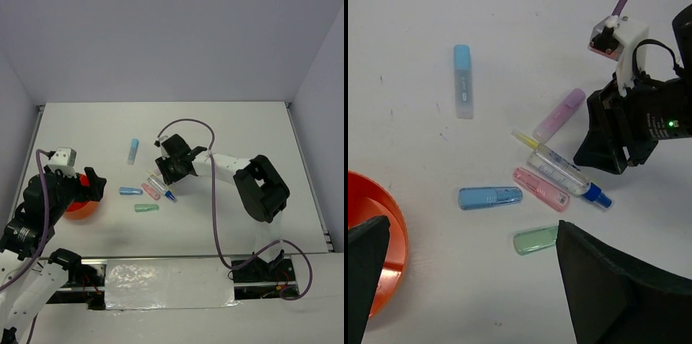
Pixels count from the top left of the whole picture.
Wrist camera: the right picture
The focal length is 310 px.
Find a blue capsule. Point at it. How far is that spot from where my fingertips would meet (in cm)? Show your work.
Where the fingertips would meet: at (470, 225), depth ≈ 14.9 cm
Blue capsule: at (489, 196), depth ≈ 39.5 cm
Ahead = object depth - fingertip depth = 39.5 - 14.9 = 24.6 cm
Right of the fingertips ≈ 1.4 cm
Down from the fingertips ≈ -1.0 cm
Total distance = sqrt(ahead^2 + right^2 + down^2) = sqrt(24.6^2 + 1.4^2 + (-1.0)^2) = 24.7 cm
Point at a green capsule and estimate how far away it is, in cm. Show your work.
Pixel: (536, 238)
Edges: (534, 229), (538, 250)
Apparent span = sqrt((538 - 534)^2 + (250 - 229)^2) = 21 px
Real span ≈ 2.7 cm
Distance = focal length * real span / apparent span = 310 * 2.7 / 21 = 39.9 cm
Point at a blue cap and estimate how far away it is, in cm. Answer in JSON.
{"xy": [594, 193], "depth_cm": 41.6}
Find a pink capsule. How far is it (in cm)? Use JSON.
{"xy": [539, 188], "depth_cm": 41.5}
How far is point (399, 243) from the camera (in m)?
0.334
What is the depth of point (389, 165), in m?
0.394
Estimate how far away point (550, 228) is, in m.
0.405
